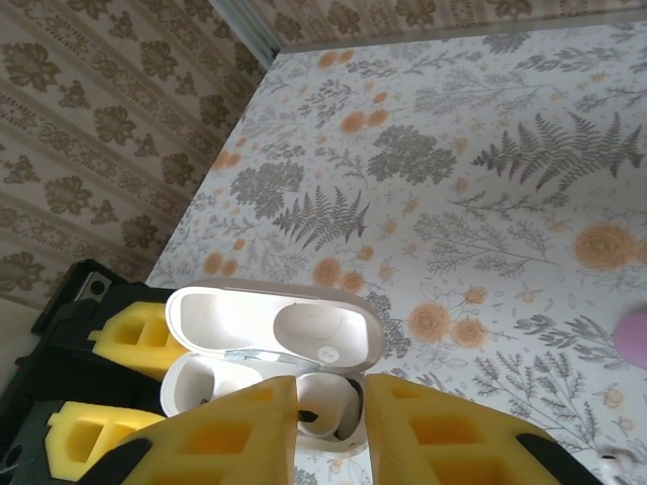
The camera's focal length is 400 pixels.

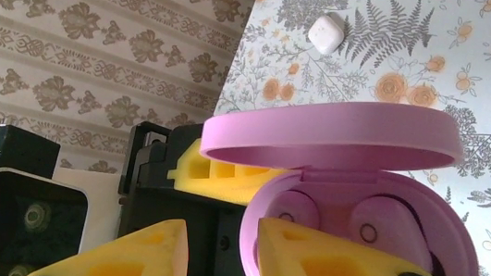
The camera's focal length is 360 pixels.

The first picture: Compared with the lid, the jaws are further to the right in the image.
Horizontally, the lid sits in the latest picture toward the right.
